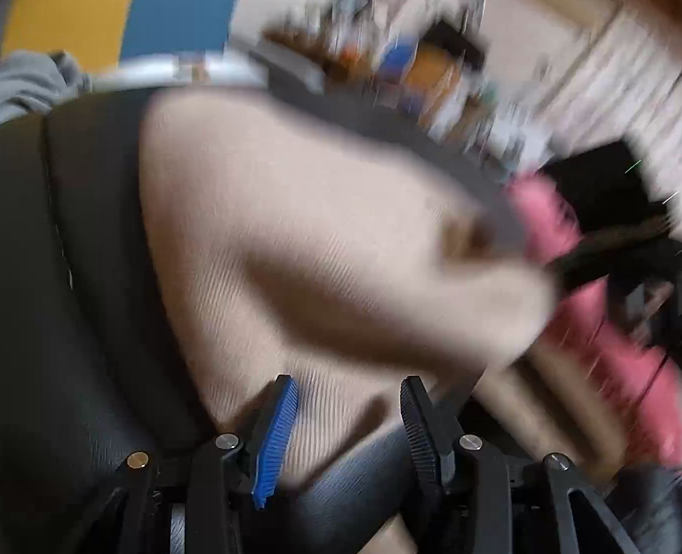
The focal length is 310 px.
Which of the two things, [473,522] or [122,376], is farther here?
[122,376]

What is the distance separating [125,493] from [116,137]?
0.341m

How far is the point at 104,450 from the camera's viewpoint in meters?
0.099

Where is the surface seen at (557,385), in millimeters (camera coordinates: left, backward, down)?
(-919, -1005, 442)

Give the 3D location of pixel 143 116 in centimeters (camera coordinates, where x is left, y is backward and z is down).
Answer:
(24.2, -28.1, -20.3)

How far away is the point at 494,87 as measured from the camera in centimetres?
225.1

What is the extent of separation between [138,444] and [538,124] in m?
3.171

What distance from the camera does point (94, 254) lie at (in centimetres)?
16.1

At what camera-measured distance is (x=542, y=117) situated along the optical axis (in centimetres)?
216.7

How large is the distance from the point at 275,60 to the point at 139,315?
86.8cm

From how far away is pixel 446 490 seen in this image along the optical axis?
0.059 meters

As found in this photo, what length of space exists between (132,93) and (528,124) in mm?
2977

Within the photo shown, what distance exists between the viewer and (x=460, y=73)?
1708 mm

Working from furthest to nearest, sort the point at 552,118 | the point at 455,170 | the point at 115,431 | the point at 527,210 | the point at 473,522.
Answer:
the point at 552,118 → the point at 527,210 → the point at 455,170 → the point at 115,431 → the point at 473,522

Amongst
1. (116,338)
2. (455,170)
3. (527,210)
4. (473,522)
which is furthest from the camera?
(527,210)

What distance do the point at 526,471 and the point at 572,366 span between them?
1.333 m

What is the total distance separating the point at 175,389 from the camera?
138 mm

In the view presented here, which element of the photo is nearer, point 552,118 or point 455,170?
point 455,170

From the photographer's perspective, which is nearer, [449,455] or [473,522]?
[473,522]

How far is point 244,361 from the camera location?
119mm

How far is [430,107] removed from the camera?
1.892 meters

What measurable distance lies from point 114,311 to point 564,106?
330.9 cm

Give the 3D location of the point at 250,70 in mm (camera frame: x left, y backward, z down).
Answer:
(260, -710, -600)
